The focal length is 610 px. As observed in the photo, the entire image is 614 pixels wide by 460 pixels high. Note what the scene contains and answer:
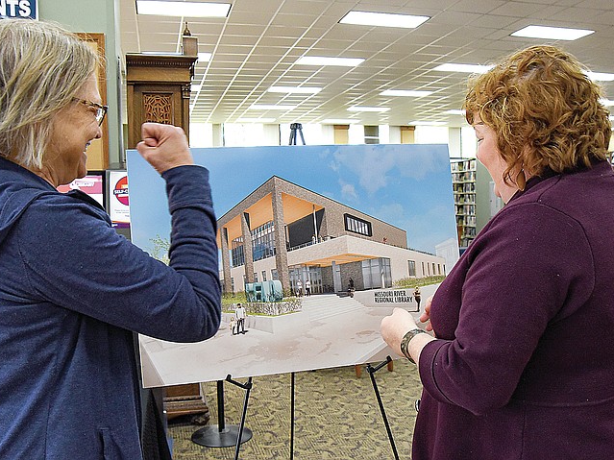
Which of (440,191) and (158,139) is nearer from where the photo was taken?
(158,139)

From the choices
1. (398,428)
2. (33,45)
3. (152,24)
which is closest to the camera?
(33,45)

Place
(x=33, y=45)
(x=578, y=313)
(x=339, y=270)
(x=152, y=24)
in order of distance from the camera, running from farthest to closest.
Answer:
(x=152, y=24) → (x=339, y=270) → (x=578, y=313) → (x=33, y=45)

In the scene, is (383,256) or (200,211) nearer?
(200,211)

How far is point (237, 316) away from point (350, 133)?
48.1 feet

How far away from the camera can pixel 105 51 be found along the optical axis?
2.63 metres

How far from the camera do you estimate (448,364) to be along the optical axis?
1.14m

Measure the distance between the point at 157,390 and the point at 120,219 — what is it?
2.55ft

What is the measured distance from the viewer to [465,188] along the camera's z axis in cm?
1178

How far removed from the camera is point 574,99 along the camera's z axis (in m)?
1.13

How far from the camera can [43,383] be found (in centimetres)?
91

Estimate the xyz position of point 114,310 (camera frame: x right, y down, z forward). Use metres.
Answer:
(-0.28, 0.12, 0.90)

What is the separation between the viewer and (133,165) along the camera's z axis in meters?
1.92

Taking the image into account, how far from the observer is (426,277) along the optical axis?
217cm

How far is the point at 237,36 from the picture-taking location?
737 centimetres

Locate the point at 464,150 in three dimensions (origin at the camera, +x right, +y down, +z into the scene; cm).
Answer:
(445, -225, 1747)

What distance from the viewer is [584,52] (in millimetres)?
8392

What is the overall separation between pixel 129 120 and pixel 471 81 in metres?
2.25

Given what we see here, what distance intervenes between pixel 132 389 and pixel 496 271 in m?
0.65

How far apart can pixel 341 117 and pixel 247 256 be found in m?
12.9

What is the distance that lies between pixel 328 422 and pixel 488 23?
5.14 meters

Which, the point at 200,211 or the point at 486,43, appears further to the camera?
the point at 486,43

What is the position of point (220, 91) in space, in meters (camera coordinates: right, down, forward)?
(-1.54, -2.47, 10.93)
